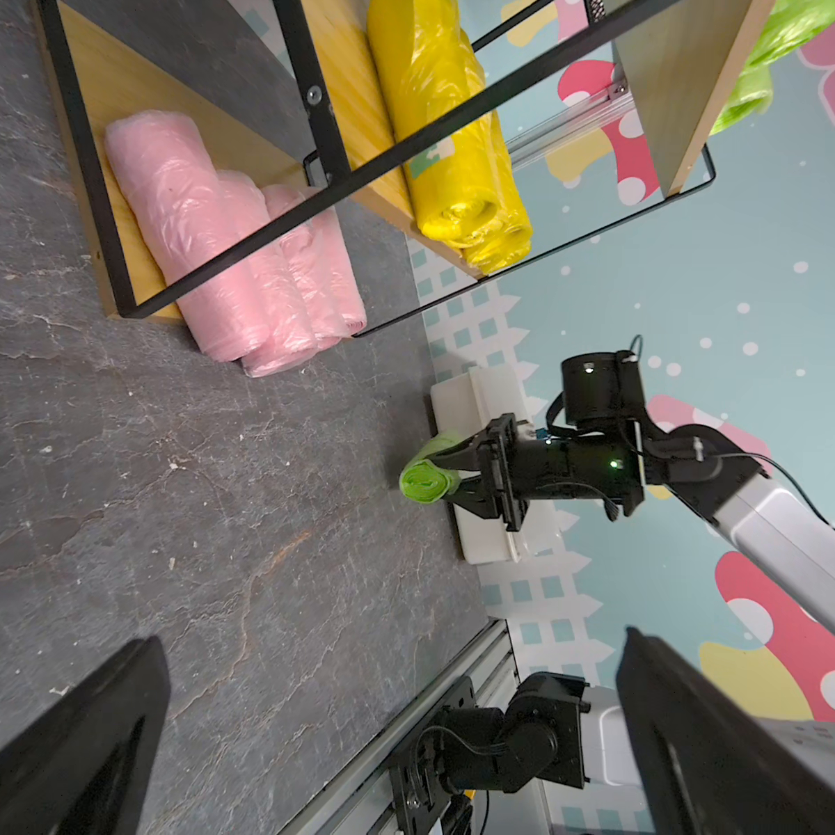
If the pink roll seen at (154, 146) is tapped gently on its right side as the camera sees it, so it shifts a bit, are the yellow trash-bag roll seen at (414, 33) and the pink roll seen at (154, 146) closer together or further apart afterwards?
=> Further apart.
Which object has less sideways clearance from the picture's right border, the yellow trash-bag roll seen at (414, 33) or the pink roll seen at (154, 146)?
=> The yellow trash-bag roll.
